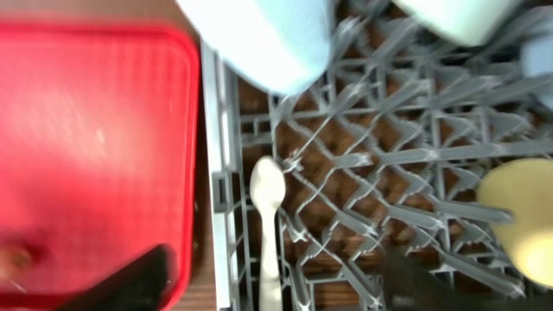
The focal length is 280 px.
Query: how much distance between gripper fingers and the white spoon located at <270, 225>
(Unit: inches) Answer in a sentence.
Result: The white spoon located at <270, 225> sits 7.0 inches from the gripper's fingertips.
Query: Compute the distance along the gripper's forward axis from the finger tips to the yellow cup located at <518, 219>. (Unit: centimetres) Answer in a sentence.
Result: Only counting the approach direction, the yellow cup located at <518, 219> is forward of the fingertip plane by 10.0 centimetres.
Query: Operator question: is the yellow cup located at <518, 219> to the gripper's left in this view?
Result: No
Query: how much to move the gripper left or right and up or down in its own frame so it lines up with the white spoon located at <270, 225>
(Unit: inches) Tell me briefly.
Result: Shift 0.2 inches to the left and 4.0 inches down.
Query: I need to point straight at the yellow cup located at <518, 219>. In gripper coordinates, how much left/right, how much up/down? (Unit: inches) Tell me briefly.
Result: It's 7.2 inches to the right and 2.4 inches down.
